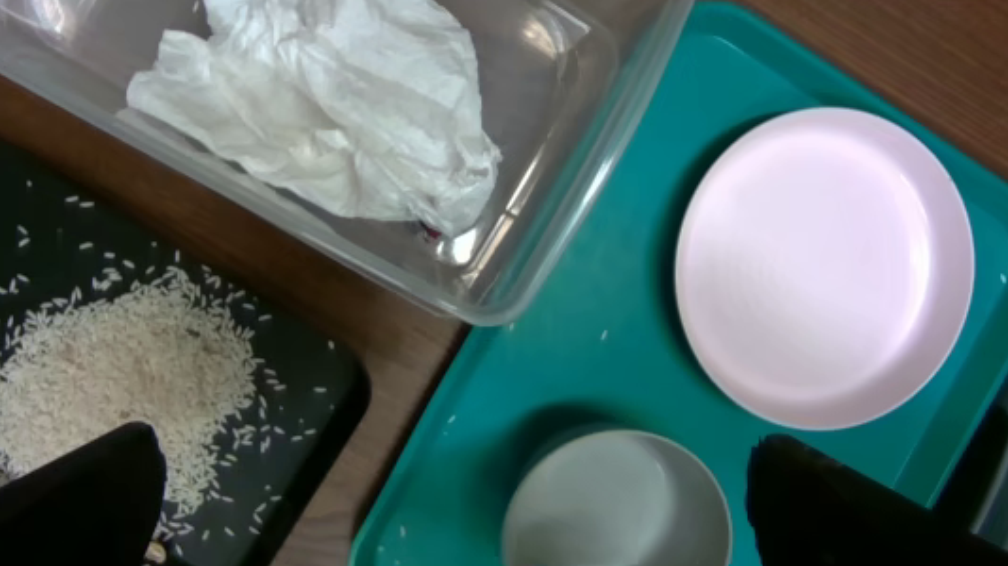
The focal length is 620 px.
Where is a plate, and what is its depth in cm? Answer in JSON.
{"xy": [823, 255], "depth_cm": 37.3}
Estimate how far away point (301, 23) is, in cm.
29.6
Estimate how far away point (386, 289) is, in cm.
34.9
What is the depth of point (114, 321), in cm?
32.9
